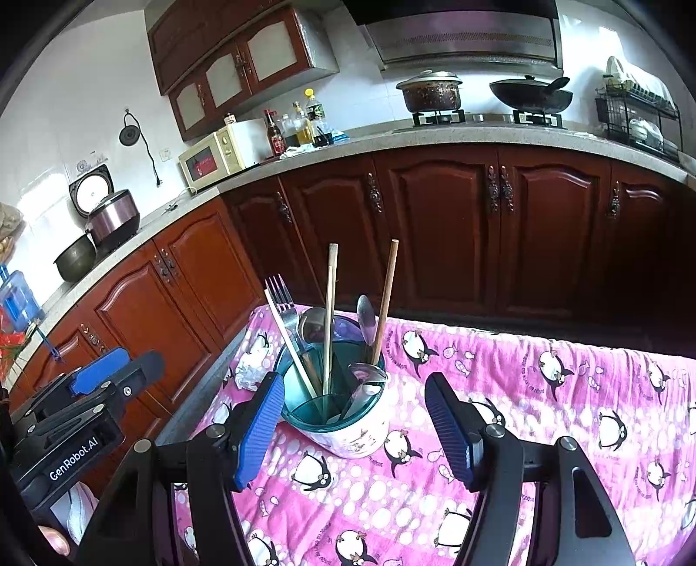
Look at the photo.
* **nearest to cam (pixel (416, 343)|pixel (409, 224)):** pixel (416, 343)
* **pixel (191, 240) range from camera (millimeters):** 1039
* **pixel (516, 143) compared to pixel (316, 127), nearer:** pixel (516, 143)
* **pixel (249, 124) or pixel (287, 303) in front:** pixel (287, 303)
